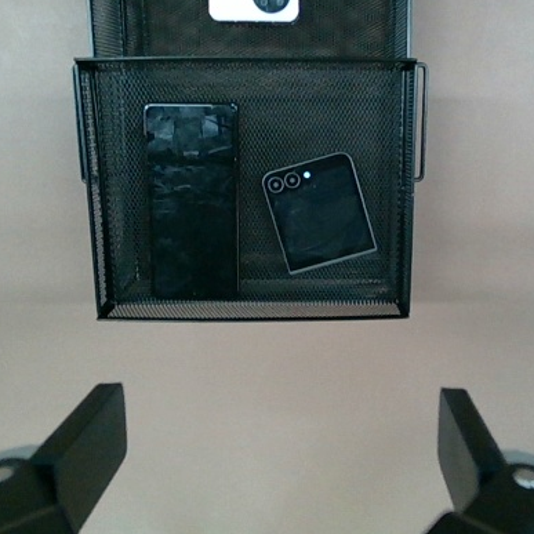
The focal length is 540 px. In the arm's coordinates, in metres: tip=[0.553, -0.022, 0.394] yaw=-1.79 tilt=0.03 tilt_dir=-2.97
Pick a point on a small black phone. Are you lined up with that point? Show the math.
Small black phone: at (191, 135)
Spot straight below the gripper: (300, 234)
Gap right in the image ≈ -0.083 m
Gap up in the image ≈ 0.078 m
Image right, in the arm's axes = (cos(yaw), sin(yaw)) = (cos(-1.79), sin(-1.79)) = (-0.217, -0.976)
Image up, in the arm's axes = (-sin(yaw), cos(yaw)) = (0.976, -0.217)
Move = gap right × image right + gap up × image up = -0.083 × (-0.217, -0.976) + 0.078 × (0.976, -0.217) = (0.094, 0.064) m
Target = tip + move = (0.553, -0.022) + (0.094, 0.064) = (0.647, 0.042) m
Distance to move = √(0.094² + 0.064²) = 0.114 m
Lined up (within 0.02 m)? 0.114 ≥ 0.02, so no
